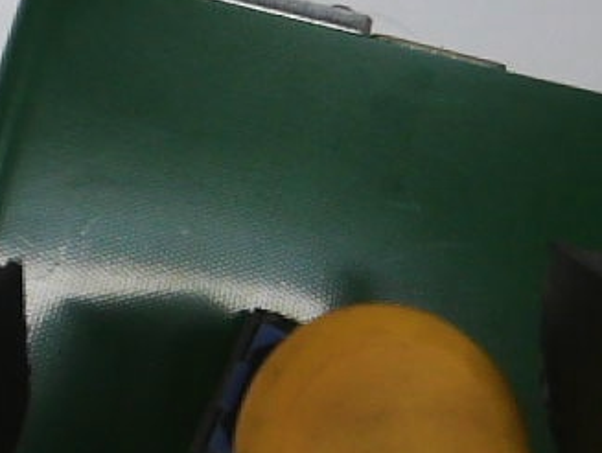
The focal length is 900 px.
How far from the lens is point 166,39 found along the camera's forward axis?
0.641 ft

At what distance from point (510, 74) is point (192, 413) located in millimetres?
102

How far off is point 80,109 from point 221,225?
39 millimetres

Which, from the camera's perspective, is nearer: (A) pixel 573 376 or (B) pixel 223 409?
(A) pixel 573 376

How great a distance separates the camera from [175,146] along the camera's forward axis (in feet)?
0.635

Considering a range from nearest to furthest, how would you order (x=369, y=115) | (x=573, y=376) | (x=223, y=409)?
1. (x=573, y=376)
2. (x=223, y=409)
3. (x=369, y=115)

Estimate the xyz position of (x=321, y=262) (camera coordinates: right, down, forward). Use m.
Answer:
(0.004, 0.008, 0.195)

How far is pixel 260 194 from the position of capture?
195mm

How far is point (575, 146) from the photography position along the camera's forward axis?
0.674 ft

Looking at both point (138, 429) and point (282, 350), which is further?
point (138, 429)

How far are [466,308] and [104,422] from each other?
3.08 inches

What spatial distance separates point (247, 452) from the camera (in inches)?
4.67

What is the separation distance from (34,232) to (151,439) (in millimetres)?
48

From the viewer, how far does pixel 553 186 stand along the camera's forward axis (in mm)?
204

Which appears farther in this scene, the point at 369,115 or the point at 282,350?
the point at 369,115

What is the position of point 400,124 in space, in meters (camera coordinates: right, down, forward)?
(0.022, -0.023, 0.201)

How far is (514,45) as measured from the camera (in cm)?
27.9

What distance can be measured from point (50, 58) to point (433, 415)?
0.390 ft

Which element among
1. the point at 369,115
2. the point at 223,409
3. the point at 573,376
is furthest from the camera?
the point at 369,115

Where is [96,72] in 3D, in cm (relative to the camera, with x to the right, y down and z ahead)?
(-4.4, -3.3, 19.3)

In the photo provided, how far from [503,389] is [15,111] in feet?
0.394

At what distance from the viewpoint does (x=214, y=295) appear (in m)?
0.191

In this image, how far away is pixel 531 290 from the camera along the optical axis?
0.200m
